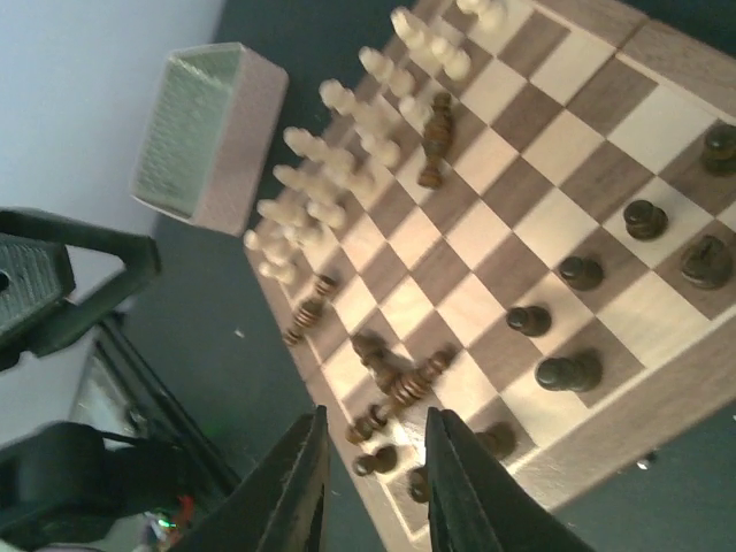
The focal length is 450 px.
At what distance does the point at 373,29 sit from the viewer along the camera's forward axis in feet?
1.200

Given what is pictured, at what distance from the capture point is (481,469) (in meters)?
0.065

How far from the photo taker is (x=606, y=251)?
20.6 cm

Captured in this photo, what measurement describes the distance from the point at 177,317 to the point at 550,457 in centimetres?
42.7

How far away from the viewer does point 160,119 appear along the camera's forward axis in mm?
523

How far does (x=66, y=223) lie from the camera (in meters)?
0.185

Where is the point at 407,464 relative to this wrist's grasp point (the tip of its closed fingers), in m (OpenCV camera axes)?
(0.023, 0.074, 0.163)

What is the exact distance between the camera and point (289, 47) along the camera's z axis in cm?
44.3

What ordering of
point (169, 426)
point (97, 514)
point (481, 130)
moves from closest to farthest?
point (481, 130) < point (97, 514) < point (169, 426)

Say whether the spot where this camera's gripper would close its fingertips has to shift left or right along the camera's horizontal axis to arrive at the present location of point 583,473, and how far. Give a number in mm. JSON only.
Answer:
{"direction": "right", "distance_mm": 96}

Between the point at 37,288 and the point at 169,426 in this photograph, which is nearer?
the point at 37,288

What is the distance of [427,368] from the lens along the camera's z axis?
0.256m

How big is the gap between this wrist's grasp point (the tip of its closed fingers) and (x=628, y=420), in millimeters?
150

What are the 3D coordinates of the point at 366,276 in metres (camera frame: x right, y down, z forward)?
(0.002, -0.001, 0.299)

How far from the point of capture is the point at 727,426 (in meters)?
0.189

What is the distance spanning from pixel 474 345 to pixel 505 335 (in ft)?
0.060

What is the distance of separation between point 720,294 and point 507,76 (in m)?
0.154

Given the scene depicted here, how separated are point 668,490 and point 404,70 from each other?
0.280 metres

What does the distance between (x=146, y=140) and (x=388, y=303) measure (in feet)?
1.304

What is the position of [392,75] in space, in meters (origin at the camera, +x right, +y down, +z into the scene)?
(0.019, -0.129, 0.285)

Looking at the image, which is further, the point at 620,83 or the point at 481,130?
the point at 481,130

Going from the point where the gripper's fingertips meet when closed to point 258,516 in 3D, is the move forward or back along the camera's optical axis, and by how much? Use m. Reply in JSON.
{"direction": "back", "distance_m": 0.041}

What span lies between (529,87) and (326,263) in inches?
6.76

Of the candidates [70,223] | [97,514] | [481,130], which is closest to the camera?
[70,223]

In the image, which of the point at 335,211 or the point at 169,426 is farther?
the point at 169,426

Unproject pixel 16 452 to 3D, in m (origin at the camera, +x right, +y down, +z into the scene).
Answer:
(-0.271, 0.137, 0.348)

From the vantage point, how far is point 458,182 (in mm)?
263
